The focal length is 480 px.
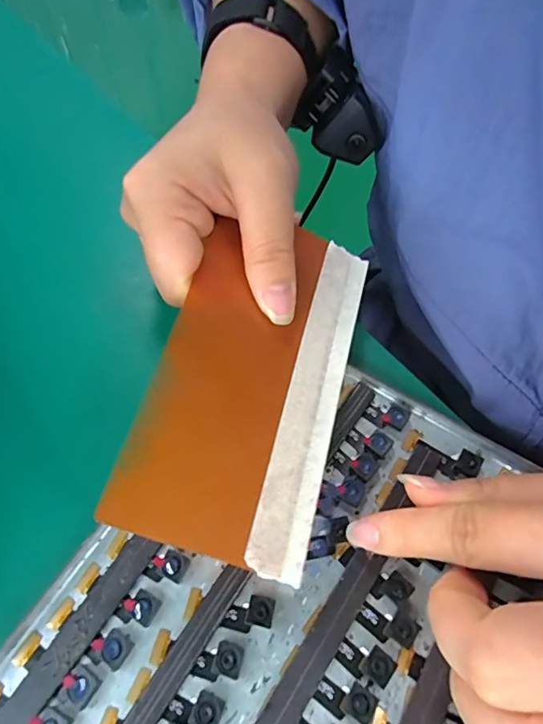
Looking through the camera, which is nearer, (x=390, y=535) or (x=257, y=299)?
(x=390, y=535)

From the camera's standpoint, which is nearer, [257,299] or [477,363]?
[257,299]

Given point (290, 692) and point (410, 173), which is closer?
point (290, 692)

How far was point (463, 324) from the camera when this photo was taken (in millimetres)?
209

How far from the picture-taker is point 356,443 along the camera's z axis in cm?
18.9

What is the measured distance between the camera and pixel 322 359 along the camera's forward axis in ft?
0.608

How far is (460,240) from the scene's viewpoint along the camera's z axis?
20.3 centimetres

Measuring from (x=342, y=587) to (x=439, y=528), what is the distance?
4.1 centimetres

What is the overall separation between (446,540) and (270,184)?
12.9cm

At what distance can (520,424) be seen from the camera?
0.208 metres

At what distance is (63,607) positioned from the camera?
0.160 metres

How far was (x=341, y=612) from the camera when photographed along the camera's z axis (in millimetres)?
159

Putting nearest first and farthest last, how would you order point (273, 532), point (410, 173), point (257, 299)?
1. point (273, 532)
2. point (257, 299)
3. point (410, 173)

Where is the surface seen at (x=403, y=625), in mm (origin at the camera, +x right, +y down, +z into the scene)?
(42, 84, 156)

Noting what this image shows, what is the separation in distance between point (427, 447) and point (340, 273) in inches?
3.13

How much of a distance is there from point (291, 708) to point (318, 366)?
4.30 inches

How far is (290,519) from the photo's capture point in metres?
0.157

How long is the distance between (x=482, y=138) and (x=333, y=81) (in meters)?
0.104

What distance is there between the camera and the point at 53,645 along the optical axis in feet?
0.505

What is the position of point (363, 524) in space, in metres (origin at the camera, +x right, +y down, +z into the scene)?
(0.031, 0.055, 0.163)

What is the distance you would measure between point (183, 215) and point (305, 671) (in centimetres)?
15.5

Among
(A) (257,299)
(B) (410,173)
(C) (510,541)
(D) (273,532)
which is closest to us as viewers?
(C) (510,541)

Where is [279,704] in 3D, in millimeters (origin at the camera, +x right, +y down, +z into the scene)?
(2, 103, 147)
